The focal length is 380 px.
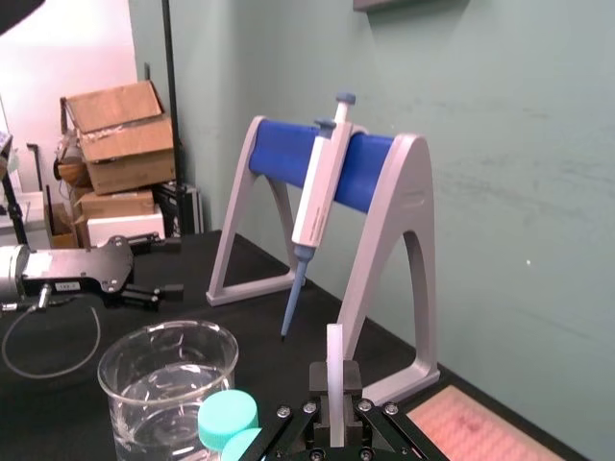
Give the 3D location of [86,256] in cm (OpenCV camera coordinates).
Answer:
(-23.8, 2.2, 39.8)

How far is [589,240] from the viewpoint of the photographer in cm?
54.6

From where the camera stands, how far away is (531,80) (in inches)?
22.48

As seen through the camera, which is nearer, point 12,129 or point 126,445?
point 126,445

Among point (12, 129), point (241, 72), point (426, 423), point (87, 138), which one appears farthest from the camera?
point (12, 129)

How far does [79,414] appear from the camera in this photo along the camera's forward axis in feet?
1.22

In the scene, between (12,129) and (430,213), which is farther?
(12,129)

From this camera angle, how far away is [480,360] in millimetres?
729

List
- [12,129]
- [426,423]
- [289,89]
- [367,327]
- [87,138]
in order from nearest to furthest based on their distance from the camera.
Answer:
[426,423] → [367,327] → [289,89] → [87,138] → [12,129]

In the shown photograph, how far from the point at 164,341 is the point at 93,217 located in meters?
1.63

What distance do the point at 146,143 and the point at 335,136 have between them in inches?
63.11

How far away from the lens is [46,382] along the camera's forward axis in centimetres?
40.9

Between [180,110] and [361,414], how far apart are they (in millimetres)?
1888

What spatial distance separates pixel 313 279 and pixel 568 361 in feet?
2.18

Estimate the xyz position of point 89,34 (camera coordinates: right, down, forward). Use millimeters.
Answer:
(-1253, -1147, 2120)

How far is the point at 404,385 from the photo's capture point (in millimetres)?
402

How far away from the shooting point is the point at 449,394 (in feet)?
1.11

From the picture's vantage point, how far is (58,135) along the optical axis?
2.19m

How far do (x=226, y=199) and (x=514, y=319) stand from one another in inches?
46.03

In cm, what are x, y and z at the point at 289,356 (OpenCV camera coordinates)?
(-2.7, 14.8, 46.5)

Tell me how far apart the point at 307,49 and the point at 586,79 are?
659 millimetres

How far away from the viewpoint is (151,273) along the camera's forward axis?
2.203ft

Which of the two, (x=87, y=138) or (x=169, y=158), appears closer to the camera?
(x=87, y=138)
